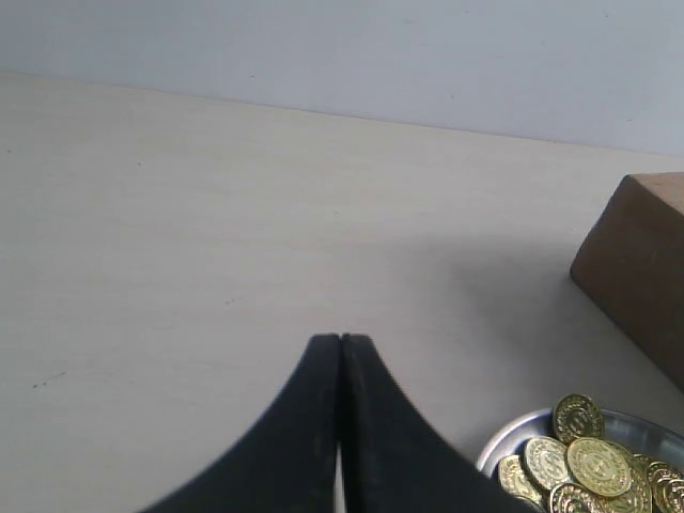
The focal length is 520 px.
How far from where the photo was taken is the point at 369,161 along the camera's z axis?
0.58 meters

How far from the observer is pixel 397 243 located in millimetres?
465

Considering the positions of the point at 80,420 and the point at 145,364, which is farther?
the point at 145,364

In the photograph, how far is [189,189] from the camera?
481 mm

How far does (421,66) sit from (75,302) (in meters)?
0.47

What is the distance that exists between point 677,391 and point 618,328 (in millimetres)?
60

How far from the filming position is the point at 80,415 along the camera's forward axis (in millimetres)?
288

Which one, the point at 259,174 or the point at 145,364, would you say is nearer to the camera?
the point at 145,364

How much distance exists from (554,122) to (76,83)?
0.60 m

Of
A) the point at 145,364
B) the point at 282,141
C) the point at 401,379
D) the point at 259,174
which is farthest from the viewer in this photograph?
the point at 282,141

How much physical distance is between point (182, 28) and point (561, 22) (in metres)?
0.44

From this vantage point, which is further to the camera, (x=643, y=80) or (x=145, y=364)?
(x=643, y=80)

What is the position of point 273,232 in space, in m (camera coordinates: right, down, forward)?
(-0.057, 0.000, 0.448)

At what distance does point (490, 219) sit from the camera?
20.62 inches

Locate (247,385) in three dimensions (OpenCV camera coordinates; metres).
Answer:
(-0.056, 0.092, 0.319)

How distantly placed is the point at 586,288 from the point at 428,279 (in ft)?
0.45

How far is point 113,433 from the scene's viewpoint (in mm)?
282

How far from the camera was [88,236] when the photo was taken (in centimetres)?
40.6

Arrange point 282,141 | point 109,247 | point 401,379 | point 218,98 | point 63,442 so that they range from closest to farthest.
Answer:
point 63,442
point 401,379
point 109,247
point 282,141
point 218,98

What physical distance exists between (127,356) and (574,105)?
0.62 metres

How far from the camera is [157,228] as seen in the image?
427 millimetres

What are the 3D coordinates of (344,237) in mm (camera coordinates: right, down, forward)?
(4, 5, 458)

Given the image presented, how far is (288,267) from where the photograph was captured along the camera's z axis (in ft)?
1.36
